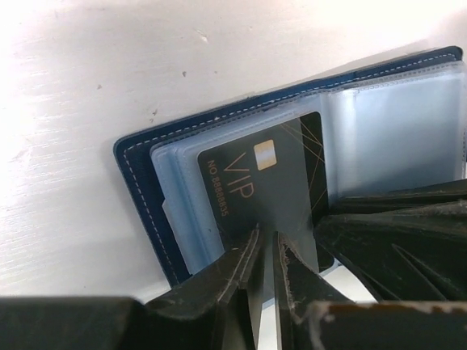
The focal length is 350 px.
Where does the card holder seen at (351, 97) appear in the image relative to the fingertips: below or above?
In the image, the card holder seen at (351, 97) is above the fingertips.

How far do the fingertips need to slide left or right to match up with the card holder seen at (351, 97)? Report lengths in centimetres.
3.6 centimetres to the right to line up with the card holder seen at (351, 97).

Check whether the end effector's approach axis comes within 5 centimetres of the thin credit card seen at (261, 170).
yep

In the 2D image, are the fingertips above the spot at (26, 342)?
Yep.

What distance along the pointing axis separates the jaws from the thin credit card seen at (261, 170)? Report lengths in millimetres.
15 millimetres ahead.

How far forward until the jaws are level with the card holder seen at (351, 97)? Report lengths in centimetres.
Around 4.5 centimetres forward.

